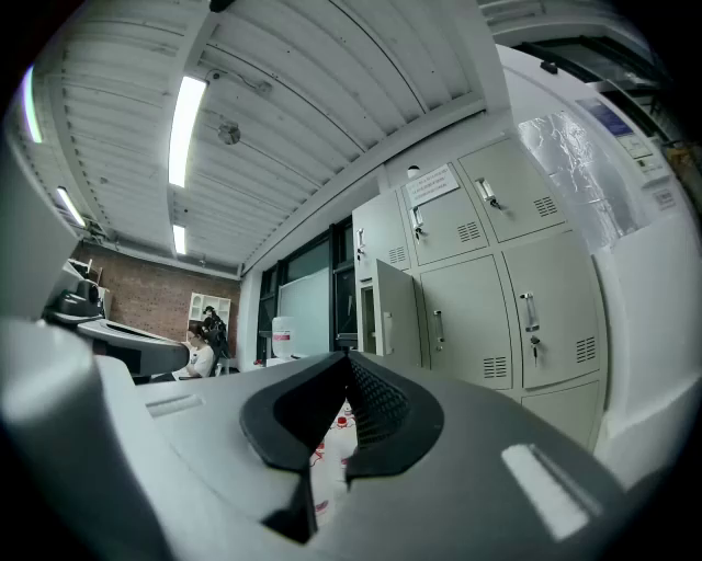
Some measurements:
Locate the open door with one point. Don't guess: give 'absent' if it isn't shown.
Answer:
<395, 317>
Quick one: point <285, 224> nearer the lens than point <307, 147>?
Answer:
No
